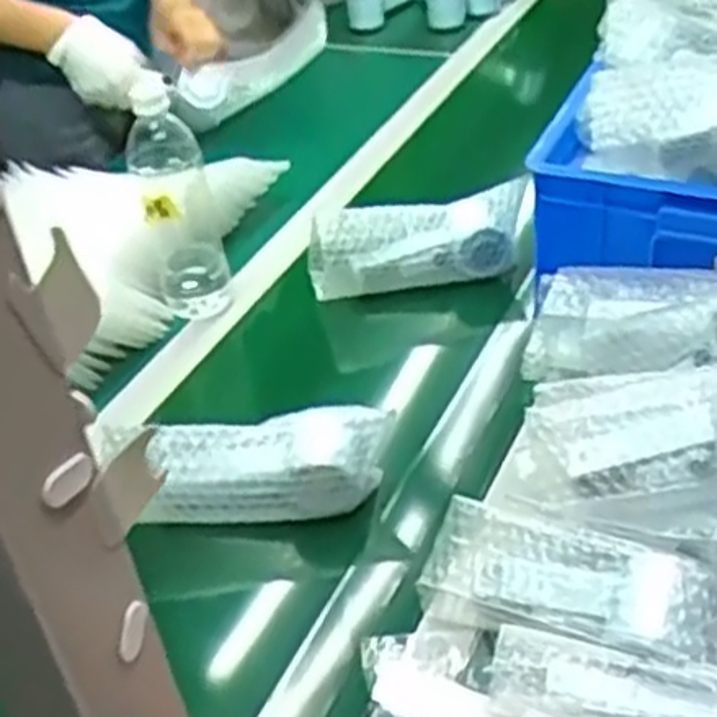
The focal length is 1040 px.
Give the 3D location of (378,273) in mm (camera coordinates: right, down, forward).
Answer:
(19, -81, 996)

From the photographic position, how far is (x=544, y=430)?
660 mm

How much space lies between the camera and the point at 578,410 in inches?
25.87

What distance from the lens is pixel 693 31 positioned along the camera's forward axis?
0.841 meters

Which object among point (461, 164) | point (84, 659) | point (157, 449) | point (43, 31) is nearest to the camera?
point (84, 659)

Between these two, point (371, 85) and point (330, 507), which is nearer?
point (330, 507)

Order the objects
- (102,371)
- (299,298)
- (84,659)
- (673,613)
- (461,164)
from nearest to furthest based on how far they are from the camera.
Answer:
1. (84,659)
2. (673,613)
3. (102,371)
4. (299,298)
5. (461,164)

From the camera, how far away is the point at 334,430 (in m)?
0.762

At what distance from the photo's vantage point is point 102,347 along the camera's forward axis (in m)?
0.941

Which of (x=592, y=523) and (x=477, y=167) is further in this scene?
(x=477, y=167)

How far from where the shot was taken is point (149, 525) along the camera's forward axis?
79.7cm

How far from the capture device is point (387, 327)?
1047mm

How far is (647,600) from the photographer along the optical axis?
587 millimetres

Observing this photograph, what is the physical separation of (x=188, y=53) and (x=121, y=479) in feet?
3.371

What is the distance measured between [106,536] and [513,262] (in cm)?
77.5

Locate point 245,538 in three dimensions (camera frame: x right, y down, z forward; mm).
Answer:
(-86, 138, 806)

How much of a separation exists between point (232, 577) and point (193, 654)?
0.963 ft

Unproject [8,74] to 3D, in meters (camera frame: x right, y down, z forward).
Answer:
(-0.420, -0.342, 1.288)

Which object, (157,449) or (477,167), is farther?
(477,167)

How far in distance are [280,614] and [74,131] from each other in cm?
67.4

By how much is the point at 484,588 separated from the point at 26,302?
1.510 ft

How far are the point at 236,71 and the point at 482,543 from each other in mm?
770

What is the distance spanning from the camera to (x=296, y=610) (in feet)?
3.524
